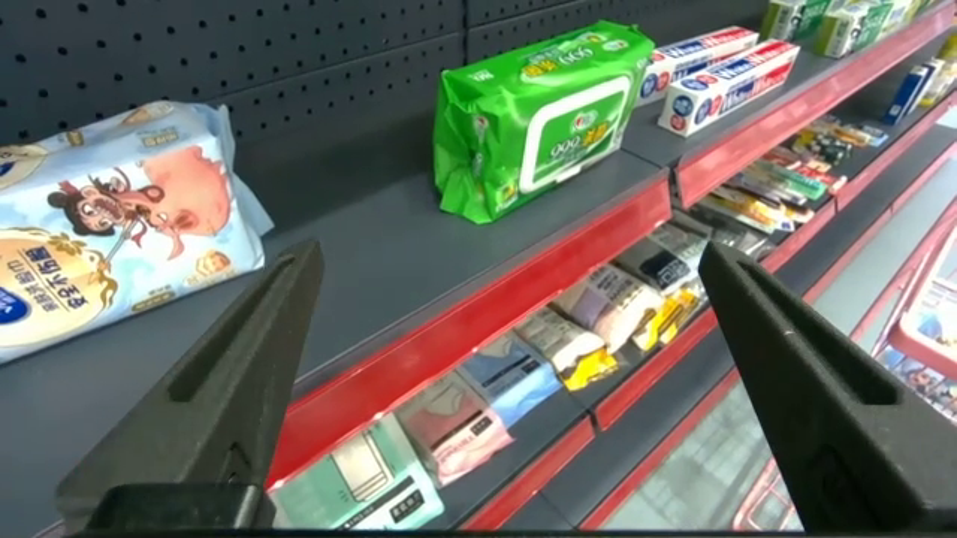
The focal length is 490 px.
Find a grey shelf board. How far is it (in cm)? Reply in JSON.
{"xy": [374, 262], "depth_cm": 36.5}
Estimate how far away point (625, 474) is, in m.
1.080
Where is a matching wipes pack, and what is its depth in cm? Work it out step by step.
Position in the image: (103, 224)
Edges: (75, 130), (142, 309)
Size in pixels = √((142 - 75)² + (309 - 130)²) = 191 px
Physical size ≈ 11.8 cm
Depth = focal length · physical size / size in pixels = 490 · 11.8 / 191 = 30.3 cm
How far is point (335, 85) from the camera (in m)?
0.544
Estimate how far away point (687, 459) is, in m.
1.223
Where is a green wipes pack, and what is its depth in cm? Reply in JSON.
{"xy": [546, 111], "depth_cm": 35.0}
